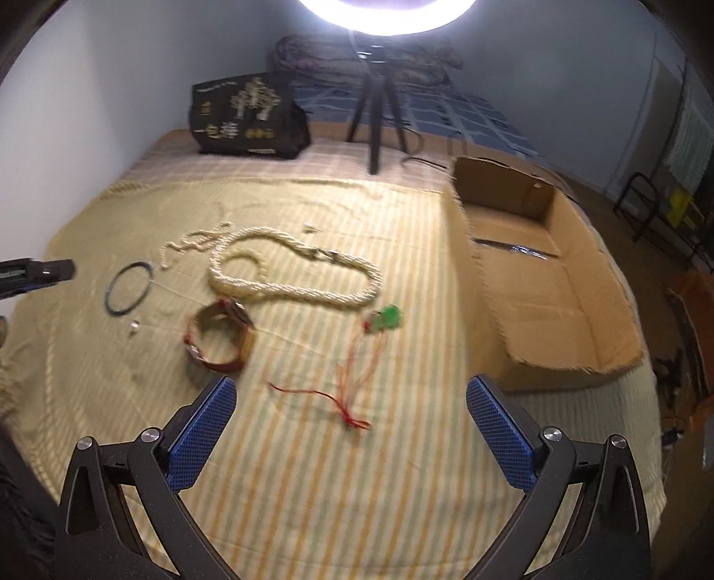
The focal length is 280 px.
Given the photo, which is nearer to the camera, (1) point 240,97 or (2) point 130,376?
(2) point 130,376

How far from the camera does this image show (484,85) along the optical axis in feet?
3.50

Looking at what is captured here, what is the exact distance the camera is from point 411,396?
0.18 m

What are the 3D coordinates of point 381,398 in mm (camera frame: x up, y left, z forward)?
(-71, -21, 182)

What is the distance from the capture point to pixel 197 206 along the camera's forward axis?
312mm

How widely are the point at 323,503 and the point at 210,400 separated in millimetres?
113

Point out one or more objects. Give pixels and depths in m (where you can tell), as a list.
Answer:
- green pendant [385,318]: 0.219 m
- small bead [134,328]: 0.202 m
- open cardboard box [536,286]: 0.242 m
- red cord [344,397]
- bracelet [221,341]

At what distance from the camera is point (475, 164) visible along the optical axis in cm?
28.3

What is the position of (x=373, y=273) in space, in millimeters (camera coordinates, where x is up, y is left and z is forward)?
(21, -20, 244)

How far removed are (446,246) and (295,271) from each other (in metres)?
0.15

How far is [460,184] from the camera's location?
0.31 meters

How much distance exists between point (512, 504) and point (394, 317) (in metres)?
0.18

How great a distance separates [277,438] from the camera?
0.16 meters

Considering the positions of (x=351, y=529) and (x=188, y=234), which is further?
(x=188, y=234)

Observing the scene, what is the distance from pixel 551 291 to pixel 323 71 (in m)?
1.13

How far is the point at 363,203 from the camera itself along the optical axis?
31.2cm

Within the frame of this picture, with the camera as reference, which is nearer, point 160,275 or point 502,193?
point 160,275

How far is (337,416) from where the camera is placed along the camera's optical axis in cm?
17.4
